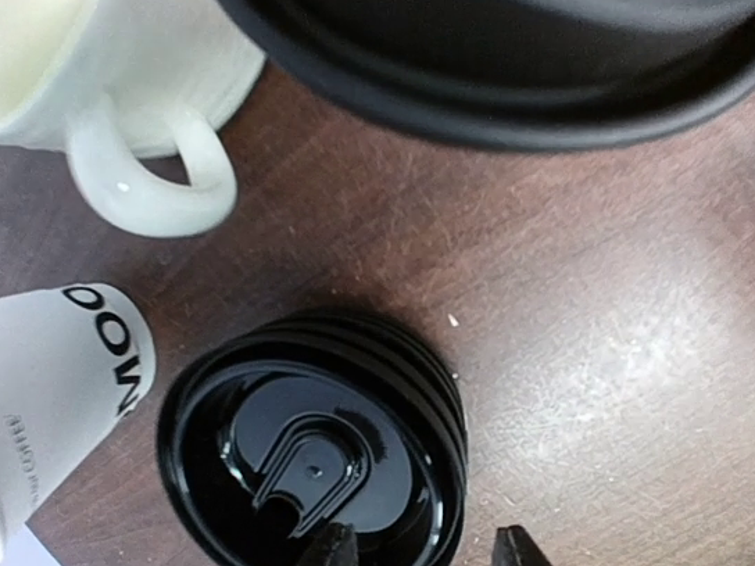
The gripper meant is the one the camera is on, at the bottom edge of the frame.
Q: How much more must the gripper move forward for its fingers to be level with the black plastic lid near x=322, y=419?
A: Around 1.6 in to go.
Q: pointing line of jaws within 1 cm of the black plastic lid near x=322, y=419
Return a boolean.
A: False
